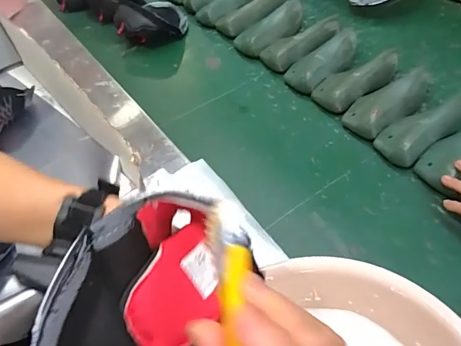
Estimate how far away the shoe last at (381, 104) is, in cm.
74.6
